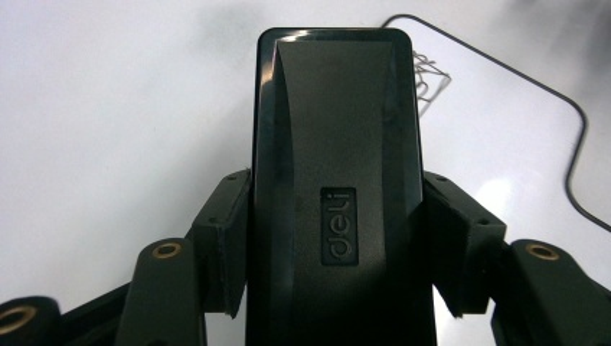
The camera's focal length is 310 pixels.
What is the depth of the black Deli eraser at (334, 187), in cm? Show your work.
Physical size ~ 4.3 cm
Opposite edges: (252, 187), (421, 187)
Size in the image = 421 - 252 = 169 px
Depth = focal length * physical size / size in the image = 310 * 4.3 / 169 = 7.9 cm
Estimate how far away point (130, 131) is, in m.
0.19
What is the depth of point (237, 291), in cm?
7.3
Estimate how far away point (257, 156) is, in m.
0.08
